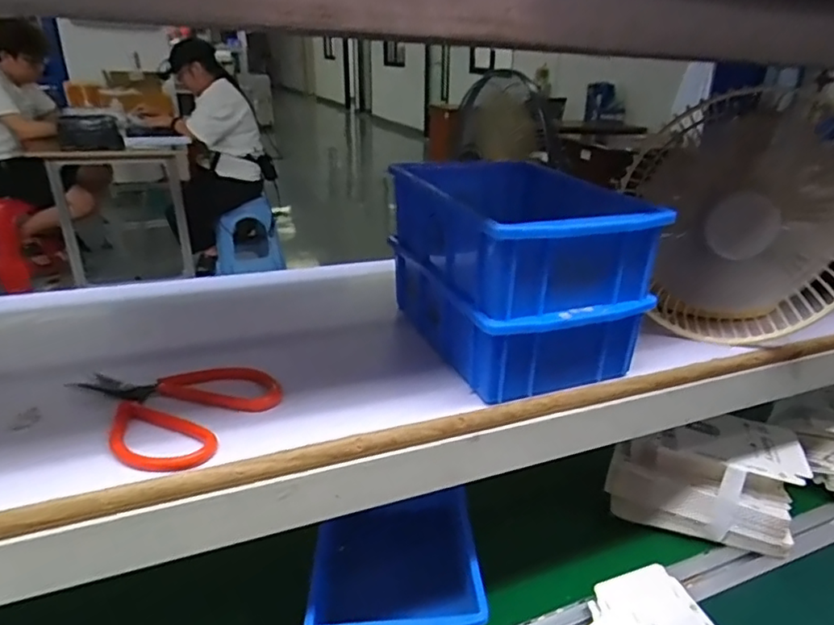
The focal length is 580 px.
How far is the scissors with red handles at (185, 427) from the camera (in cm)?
36.2
